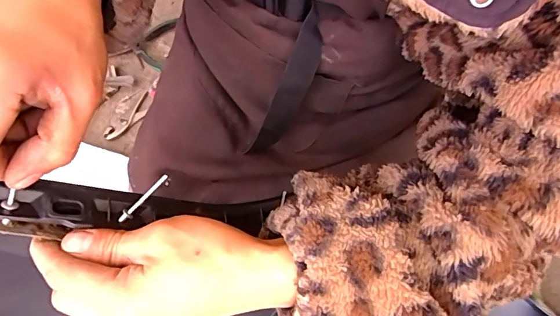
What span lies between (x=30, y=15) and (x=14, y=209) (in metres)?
0.108

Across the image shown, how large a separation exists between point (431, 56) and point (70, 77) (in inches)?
9.31

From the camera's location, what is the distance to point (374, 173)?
0.283 m

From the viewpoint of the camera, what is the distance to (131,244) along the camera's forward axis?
0.743 feet

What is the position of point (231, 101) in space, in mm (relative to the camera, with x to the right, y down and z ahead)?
(-68, -78, 563)

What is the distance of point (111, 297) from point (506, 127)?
258mm

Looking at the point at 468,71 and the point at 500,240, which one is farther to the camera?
the point at 468,71

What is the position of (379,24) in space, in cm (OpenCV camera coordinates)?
(9.9, -13.4, 40.1)

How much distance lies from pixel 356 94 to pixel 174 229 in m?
0.292

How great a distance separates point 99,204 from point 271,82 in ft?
0.943

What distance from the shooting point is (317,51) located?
0.419 meters

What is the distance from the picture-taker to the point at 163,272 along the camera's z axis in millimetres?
211

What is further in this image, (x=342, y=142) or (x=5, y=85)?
(x=342, y=142)

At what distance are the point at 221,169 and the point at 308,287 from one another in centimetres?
37.8

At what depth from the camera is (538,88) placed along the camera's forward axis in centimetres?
21.3

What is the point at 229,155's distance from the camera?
573 mm

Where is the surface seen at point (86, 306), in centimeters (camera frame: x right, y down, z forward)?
(-10.5, 8.1, 21.8)

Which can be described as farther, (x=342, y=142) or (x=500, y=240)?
(x=342, y=142)

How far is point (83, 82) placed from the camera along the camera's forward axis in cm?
21.7

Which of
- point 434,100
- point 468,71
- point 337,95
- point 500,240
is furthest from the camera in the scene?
point 434,100

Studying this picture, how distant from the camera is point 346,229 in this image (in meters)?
0.218

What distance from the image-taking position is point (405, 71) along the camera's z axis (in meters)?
0.435

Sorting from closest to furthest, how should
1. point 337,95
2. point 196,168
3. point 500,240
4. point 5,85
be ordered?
point 5,85 → point 500,240 → point 337,95 → point 196,168
